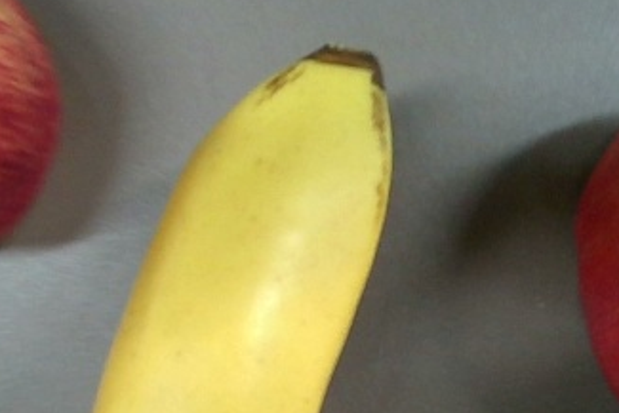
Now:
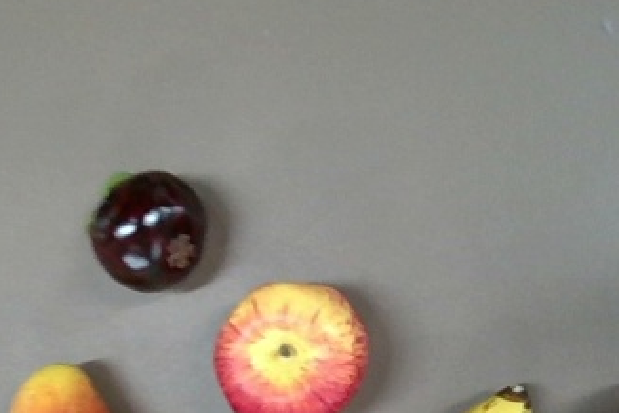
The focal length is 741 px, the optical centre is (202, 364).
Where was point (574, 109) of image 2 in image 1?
out of view
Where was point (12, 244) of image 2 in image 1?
out of view
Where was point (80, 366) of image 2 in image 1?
out of view
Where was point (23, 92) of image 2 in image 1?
out of view
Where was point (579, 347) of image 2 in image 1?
[484, 58]
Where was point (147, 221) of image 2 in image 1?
out of view
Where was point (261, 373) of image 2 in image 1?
out of view
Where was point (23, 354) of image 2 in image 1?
out of view
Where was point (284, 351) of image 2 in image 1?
out of view
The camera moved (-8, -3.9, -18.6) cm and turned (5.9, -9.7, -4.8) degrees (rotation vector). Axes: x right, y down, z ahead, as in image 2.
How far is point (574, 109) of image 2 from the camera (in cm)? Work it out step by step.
Same point in image 1: out of view, so can't triangulate
Estimated depth ≈ 34.4 cm
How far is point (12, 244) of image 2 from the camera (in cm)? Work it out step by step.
Same point in image 1: out of view, so can't triangulate
Estimated depth ≈ 43.5 cm
